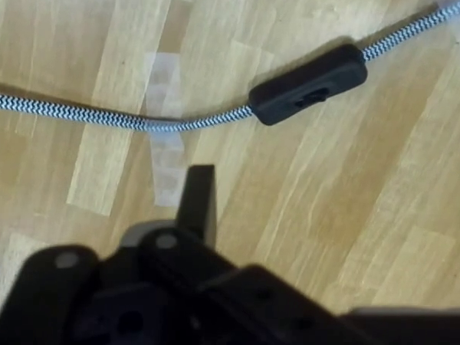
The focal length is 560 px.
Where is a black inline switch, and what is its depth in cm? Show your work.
Pixel: (332, 73)
Endpoints: (252, 110), (363, 59)
Size in pixels = √((363 - 252)² + (110 - 59)²) = 122 px
Real size ≈ 5.8 cm
Distance from the camera = focal length × real size / size in pixels = 560 × 5.8 / 122 = 26.6 cm
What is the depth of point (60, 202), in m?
0.318
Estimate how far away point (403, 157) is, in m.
0.298
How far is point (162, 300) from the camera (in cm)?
11.0
